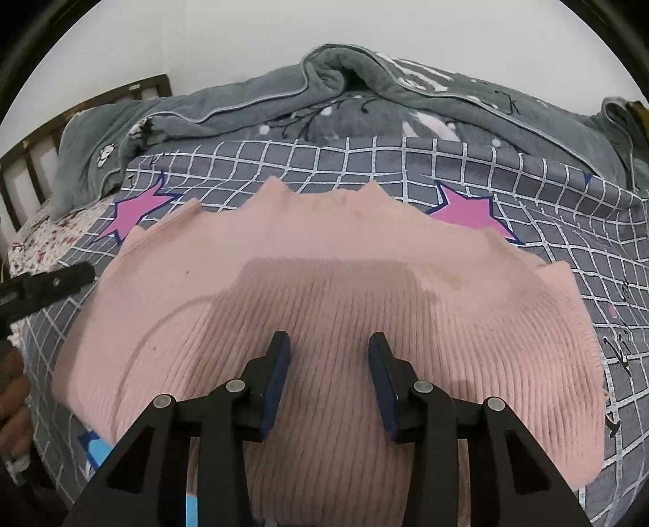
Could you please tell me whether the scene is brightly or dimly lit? Fairly brightly lit
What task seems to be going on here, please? Handling or folding a garment
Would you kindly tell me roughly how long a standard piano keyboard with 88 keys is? About 1.2 metres
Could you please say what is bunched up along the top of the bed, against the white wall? It is a rumpled grey-green blanket with a pattern on it.
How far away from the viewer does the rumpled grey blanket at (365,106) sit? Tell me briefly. Maybe 31.0 cm.
